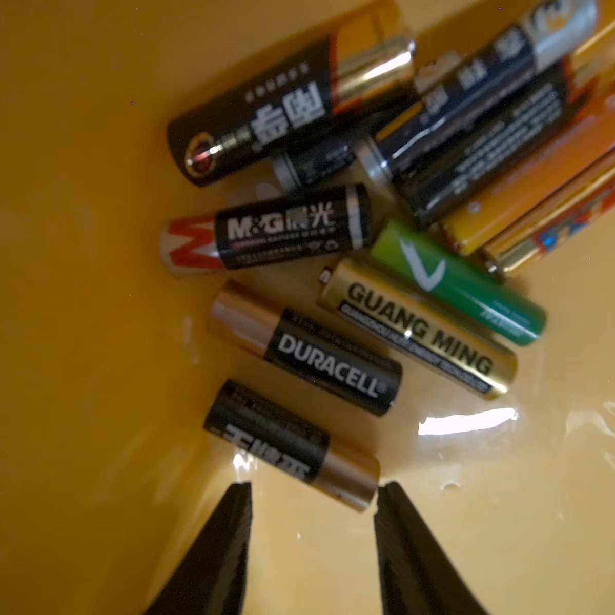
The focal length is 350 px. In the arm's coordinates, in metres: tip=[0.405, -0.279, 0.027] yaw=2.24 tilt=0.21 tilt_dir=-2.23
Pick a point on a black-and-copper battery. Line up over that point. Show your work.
Black-and-copper battery: at (292, 444)
Going straight down, the gripper lands at: (316, 496)
Error right in the picture ≈ -0.006 m
Error up in the picture ≈ 0.016 m
Picture right, in the arm's axes = (cos(yaw), sin(yaw)) = (cos(2.24), sin(2.24)) = (-0.620, 0.784)
Picture up, in the arm's axes = (-sin(yaw), cos(yaw)) = (-0.784, -0.620)
Move = error right · picture right + error up · picture up = -0.006 · (-0.620, 0.784) + 0.016 · (-0.784, -0.620) = (-0.009, -0.015) m
Goal = tip + move = (0.405, -0.279) + (-0.009, -0.015) = (0.396, -0.294) m
Distance to move = √((-0.009)² + (-0.015)²) = 0.017 m
Lined up to begin with (within 0.02 m)? 0.017 < 0.02, so yes
